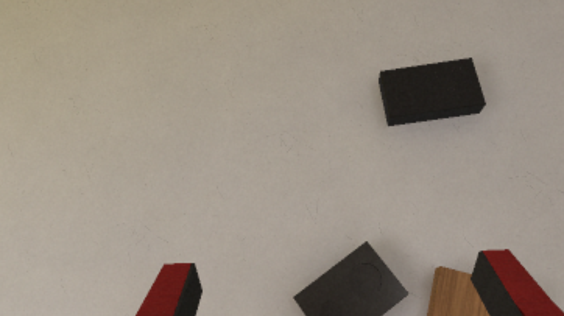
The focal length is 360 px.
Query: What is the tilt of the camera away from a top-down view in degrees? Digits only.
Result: 25
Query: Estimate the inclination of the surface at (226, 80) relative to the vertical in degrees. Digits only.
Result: 90
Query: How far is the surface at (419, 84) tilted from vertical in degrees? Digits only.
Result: 90
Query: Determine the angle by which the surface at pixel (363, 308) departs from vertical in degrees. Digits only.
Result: 90
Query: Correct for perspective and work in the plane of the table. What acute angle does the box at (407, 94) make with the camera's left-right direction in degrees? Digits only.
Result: 5
